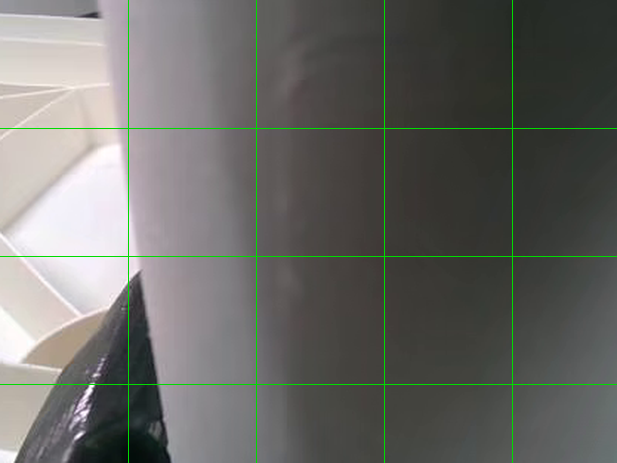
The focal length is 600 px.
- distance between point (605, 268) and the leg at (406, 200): 1.9 centimetres
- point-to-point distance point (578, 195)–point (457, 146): 1.1 centimetres
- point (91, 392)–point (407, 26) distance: 4.7 centimetres
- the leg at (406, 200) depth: 4.8 centimetres
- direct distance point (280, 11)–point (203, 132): 1.2 centimetres
